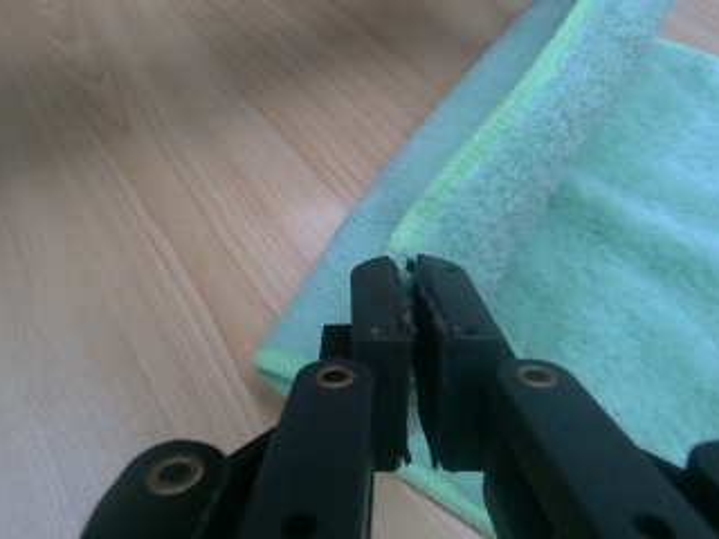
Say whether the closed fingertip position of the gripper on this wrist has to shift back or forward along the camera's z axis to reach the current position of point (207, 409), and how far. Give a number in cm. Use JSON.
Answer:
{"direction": "forward", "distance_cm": 5.0}

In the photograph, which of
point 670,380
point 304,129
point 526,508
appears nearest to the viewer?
point 526,508

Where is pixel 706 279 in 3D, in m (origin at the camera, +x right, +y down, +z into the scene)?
(0.129, 0.004, 0.180)

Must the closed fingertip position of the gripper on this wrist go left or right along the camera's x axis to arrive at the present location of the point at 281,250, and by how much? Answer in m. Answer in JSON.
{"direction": "left", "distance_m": 0.039}

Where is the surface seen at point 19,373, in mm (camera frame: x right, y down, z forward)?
(-119, 37, 170)

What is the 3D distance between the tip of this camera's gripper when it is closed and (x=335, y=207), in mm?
95

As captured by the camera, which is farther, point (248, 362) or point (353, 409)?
point (248, 362)

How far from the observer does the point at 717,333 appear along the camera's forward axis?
16.9 cm

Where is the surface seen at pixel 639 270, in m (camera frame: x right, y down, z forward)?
(0.105, 0.000, 0.182)

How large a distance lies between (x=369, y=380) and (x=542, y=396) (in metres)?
0.024

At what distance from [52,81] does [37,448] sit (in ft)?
0.597

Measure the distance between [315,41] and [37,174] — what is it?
147 millimetres

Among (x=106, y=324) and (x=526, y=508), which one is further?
(x=106, y=324)

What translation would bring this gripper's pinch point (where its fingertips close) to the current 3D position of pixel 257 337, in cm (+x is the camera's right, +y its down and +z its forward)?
(-4.6, 1.8, 6.2)

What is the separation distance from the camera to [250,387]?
0.543ft

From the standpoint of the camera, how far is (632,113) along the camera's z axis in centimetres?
22.0

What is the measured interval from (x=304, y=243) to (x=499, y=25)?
0.164 metres

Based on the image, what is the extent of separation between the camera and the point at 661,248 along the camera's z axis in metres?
0.187

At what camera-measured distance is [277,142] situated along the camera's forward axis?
218 mm

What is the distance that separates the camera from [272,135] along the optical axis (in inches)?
8.68

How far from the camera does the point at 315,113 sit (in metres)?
0.227

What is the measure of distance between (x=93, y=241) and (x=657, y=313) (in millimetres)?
217

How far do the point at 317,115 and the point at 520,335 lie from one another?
133mm

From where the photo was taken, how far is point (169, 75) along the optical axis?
0.797ft

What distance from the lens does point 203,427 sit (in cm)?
16.0

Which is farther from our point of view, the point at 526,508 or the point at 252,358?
the point at 252,358

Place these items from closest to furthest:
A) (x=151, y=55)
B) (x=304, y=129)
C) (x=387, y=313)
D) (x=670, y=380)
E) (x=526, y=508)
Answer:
(x=526, y=508) → (x=387, y=313) → (x=670, y=380) → (x=304, y=129) → (x=151, y=55)
